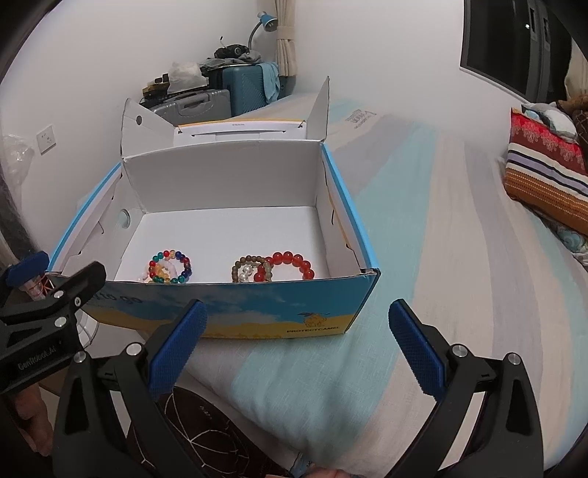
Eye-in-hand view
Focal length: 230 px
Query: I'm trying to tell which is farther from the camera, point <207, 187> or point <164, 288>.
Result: Point <207, 187>
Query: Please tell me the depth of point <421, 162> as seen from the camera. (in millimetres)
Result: 638 millimetres
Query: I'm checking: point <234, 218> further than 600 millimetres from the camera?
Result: Nope
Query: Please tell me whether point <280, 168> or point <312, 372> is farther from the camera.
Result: Point <280, 168>
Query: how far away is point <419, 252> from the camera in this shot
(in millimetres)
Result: 323 millimetres
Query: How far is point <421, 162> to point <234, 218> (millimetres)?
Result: 622 millimetres
